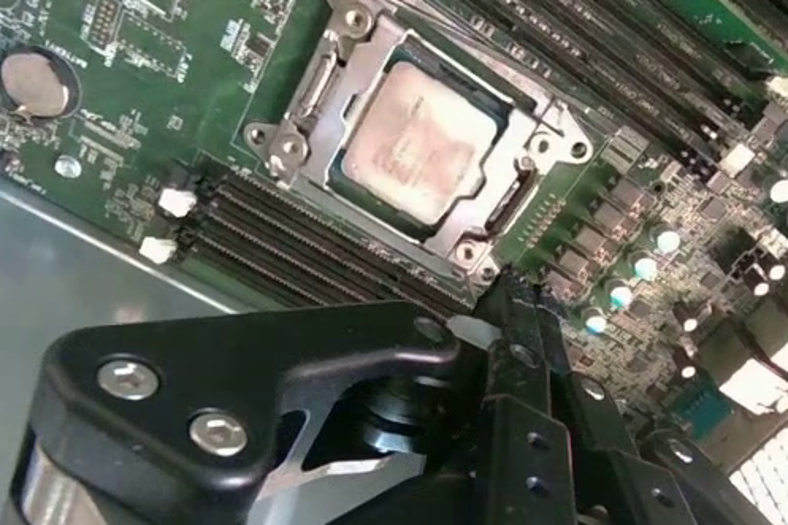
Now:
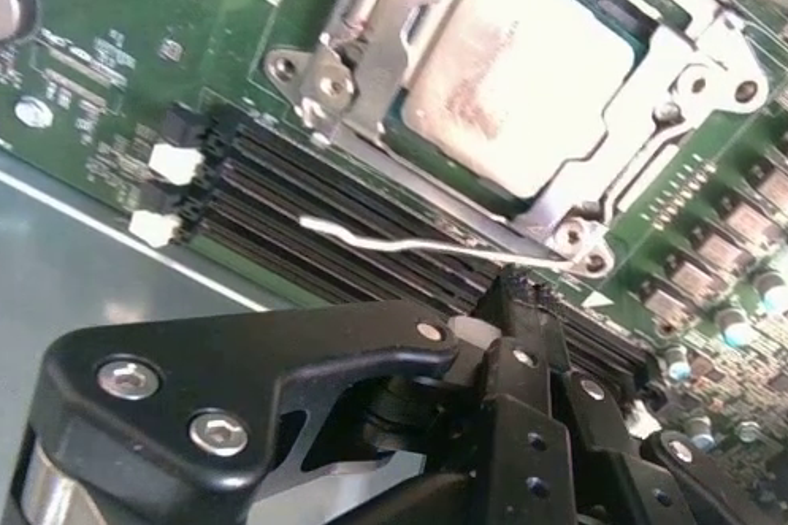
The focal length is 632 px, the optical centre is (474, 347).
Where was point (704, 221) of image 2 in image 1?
[563, 241]
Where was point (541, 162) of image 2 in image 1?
[441, 200]
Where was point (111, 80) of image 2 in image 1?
[129, 143]
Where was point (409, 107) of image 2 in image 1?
[347, 162]
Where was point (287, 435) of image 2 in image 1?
on the gripper
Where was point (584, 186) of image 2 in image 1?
[472, 216]
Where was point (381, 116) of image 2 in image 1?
[327, 168]
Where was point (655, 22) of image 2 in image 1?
[511, 106]
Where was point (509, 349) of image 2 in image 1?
moved
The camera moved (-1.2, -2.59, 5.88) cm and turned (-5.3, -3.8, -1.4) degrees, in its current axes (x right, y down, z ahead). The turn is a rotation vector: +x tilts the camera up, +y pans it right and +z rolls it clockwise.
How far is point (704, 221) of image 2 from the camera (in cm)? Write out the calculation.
Match in image 1: (563, 241)
Lens distortion: small
With the camera's turn undone = (563, 241) rotated by (5.3, 3.8, 1.4) degrees = (612, 181)
Disparity in x = 612 - 704 = -92 px
Pixels from centre = 612 - 474 = 138 px
Depth = (focal length * move right - pixels from centre * move ahead) / disparity = (632 * (-1.2) - 138 * 5.88) / (-92) = (-758.4 - 811.44) / (-92) = -1569.84 / (-92) = 17.1 cm
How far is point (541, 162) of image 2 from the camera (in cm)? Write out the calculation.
Match in image 1: (441, 200)
Lens distortion: small
With the camera's turn undone = (441, 200) rotated by (5.3, 3.8, 1.4) degrees = (487, 137)
Disparity in x = 487 - 541 = -54 px
Pixels from centre = 487 - 474 = 13 px
Depth = (focal length * move right - pixels from centre * move ahead) / disparity = (632 * (-1.2) - 13 * 5.88) / (-54) = (-758.4 - 76.44) / (-54) = -834.84 / (-54) = 15.5 cm
